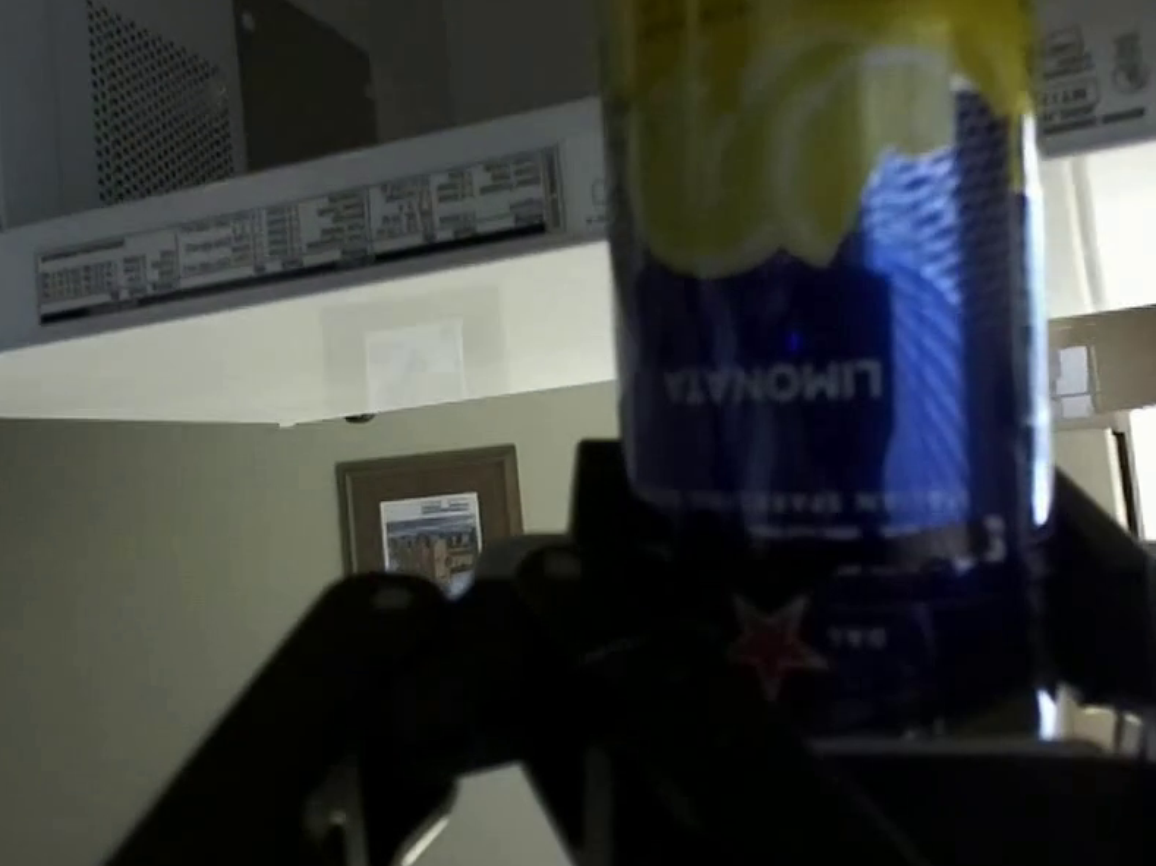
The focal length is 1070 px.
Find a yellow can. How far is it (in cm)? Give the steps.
Position in the image: (824, 194)
Opposite edges: (615, 301), (1038, 286)
Size in pixels = √((1038 - 615)² + (301 - 286)²) = 423 px
True size ≈ 5.2 cm
Depth = focal length · true size / size in pixels = 1070 · 5.2 / 423 = 13.2 cm
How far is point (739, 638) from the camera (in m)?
0.127
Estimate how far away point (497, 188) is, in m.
0.278
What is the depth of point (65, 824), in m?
2.460
